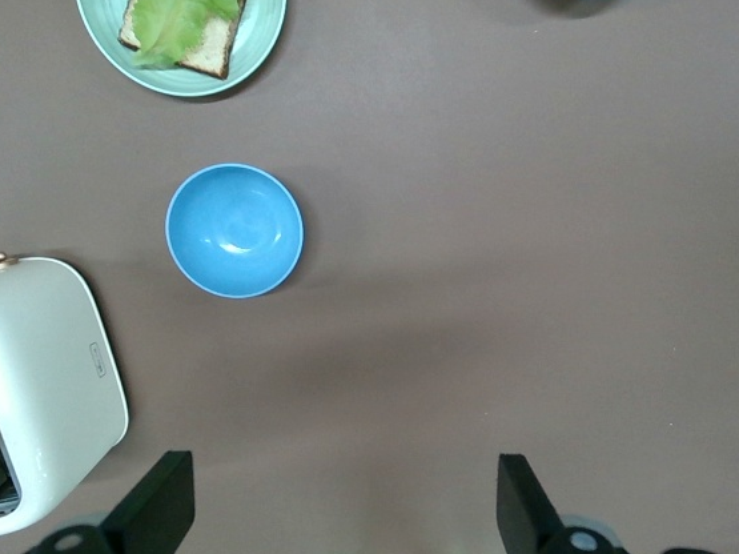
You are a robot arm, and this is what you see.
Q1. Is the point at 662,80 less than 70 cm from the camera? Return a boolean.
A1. True

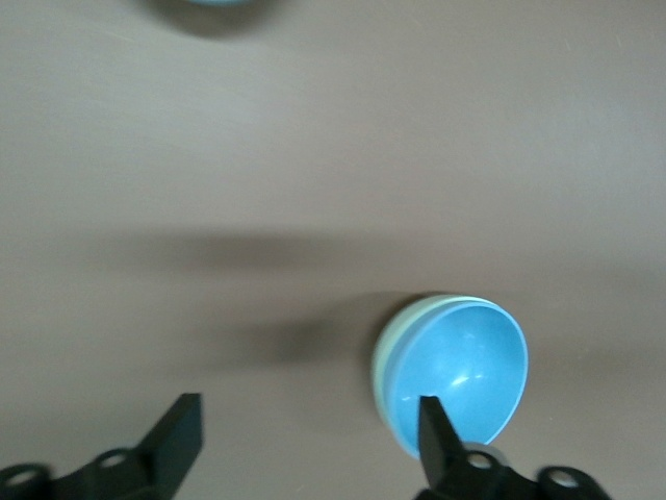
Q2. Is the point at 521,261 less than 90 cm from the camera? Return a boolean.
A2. True

